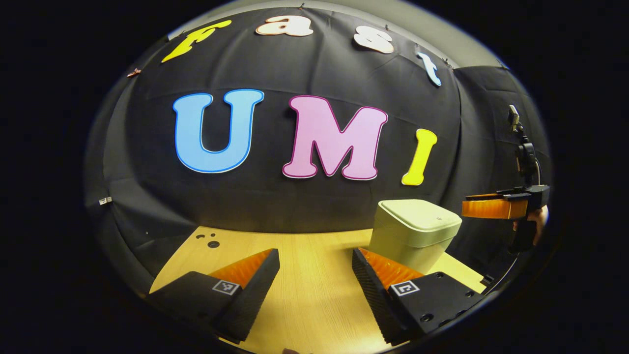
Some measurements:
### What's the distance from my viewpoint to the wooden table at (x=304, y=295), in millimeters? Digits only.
328

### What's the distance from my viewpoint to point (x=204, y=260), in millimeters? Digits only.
383

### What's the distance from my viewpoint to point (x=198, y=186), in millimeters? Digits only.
448

